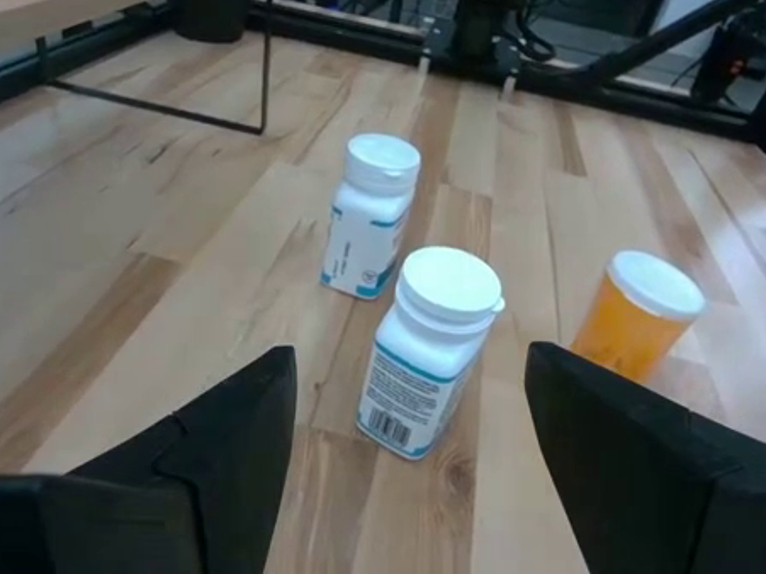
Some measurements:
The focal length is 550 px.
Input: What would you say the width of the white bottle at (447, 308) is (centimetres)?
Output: About 3.9 centimetres.
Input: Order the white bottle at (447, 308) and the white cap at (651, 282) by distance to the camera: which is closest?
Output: The white bottle.
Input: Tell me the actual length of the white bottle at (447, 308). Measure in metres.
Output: About 0.091 metres.
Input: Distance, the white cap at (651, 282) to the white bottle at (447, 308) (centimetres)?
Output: About 12.0 centimetres.
